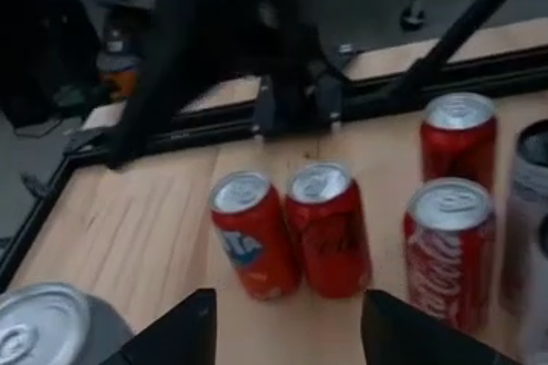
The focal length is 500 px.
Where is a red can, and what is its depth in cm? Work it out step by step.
Position in the image: (324, 202)
Opposite edges: (294, 236), (363, 225)
Apparent size = √((363 - 294)² + (236 - 225)²) = 70 px
True size ≈ 5.8 cm
Depth = focal length · true size / apparent size = 500 · 5.8 / 70 = 41.4 cm
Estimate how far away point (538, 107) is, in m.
0.569
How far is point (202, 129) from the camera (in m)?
0.731
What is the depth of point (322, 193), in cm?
38.8
